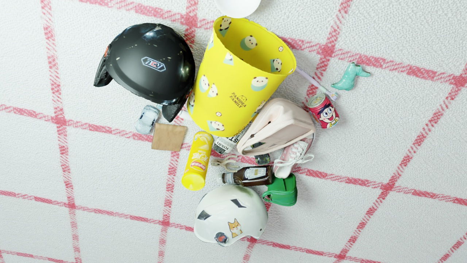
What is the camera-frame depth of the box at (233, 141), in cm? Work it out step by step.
Opposite edges: (213, 143), (249, 127)
Real size across the view ≈ 12.8 cm
Size in the image = √((249 - 213)² + (143 - 127)²) = 39 px
Focal length ≈ 330 px
Depth = focal length × real size / size in the image = 330 × 12.8 / 39 = 108.3 cm
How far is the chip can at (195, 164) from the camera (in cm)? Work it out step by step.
Opposite edges: (206, 132), (190, 190)
Real size across the view ≈ 19.1 cm
Size in the image = √((206 - 190)² + (190 - 132)²) = 60 px
Depth = focal length × real size / size in the image = 330 × 19.1 / 60 = 105.1 cm
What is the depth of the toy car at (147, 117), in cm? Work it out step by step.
Opposite edges: (154, 106), (140, 133)
Real size across the view ≈ 10.0 cm
Size in the image = √((154 - 140)² + (133 - 106)²) = 30 px
Depth = focal length × real size / size in the image = 330 × 10.0 / 30 = 110.0 cm
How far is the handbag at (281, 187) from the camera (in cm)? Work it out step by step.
Opposite edges: (262, 194), (297, 194)
Real size across the view ≈ 12.4 cm
Size in the image = 297 - 262 = 35 px
Depth = focal length × real size / size in the image = 330 × 12.4 / 35 = 116.9 cm
